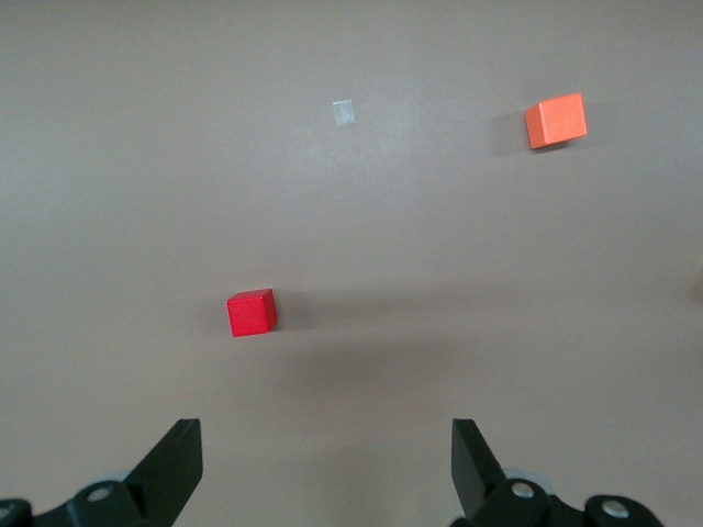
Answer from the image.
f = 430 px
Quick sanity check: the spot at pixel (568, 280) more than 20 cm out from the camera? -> yes
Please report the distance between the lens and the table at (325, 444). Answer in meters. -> 0.605 m
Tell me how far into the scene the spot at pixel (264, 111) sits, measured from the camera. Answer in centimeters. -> 54.3 cm
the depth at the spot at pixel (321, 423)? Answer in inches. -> 23.7 in
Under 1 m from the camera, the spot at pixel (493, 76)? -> yes
